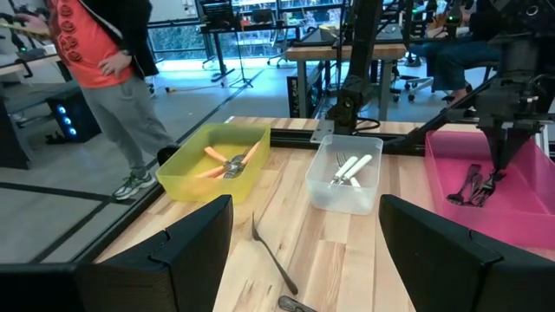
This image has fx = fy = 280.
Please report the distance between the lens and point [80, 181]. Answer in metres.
2.308 metres, roughly.

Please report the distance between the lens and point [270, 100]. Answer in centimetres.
351.0 centimetres.

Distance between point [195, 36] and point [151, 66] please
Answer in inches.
They're about 148.5 inches apart.

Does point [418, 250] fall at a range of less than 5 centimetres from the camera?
No.

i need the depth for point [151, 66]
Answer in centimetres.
The depth is 149.1 centimetres.

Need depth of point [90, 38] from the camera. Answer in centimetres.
129.3 centimetres from the camera.

